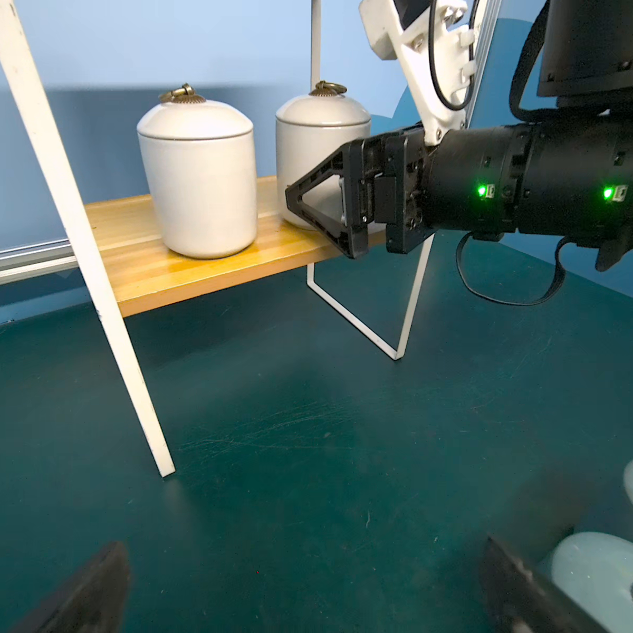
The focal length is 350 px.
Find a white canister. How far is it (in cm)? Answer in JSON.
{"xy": [195, 135], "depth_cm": 20.8}
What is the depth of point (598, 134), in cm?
16.2
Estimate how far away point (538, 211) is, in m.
0.18
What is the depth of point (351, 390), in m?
0.38
